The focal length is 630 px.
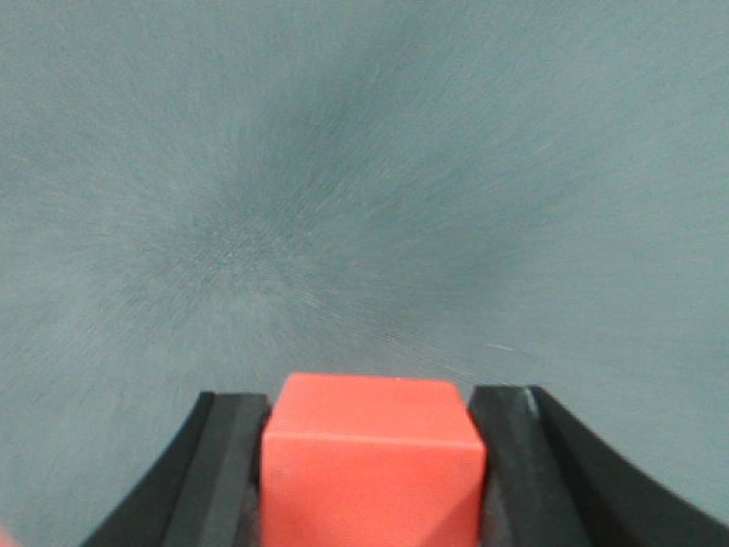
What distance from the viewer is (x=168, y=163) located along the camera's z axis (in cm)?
27.7

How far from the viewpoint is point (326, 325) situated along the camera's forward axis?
263 mm

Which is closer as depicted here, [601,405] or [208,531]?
[208,531]

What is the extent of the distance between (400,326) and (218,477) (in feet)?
0.586

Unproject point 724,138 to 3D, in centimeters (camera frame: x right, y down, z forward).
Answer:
(15.6, -5.9, 27.6)

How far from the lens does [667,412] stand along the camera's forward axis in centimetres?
25.7

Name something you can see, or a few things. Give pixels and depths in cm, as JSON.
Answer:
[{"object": "red block", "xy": [373, 478], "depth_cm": 9.8}]

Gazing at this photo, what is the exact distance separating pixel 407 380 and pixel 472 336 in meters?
0.145

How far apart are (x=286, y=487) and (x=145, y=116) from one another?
0.226 m

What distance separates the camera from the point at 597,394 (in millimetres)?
258

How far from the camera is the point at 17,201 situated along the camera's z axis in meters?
0.275

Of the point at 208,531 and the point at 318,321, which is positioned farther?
the point at 318,321

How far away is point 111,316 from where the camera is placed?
10.45 inches

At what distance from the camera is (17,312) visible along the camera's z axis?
26.7 cm

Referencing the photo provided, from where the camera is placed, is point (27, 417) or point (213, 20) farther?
point (213, 20)

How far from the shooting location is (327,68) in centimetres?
28.4

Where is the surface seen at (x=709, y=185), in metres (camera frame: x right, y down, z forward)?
(0.148, -0.038, 0.272)
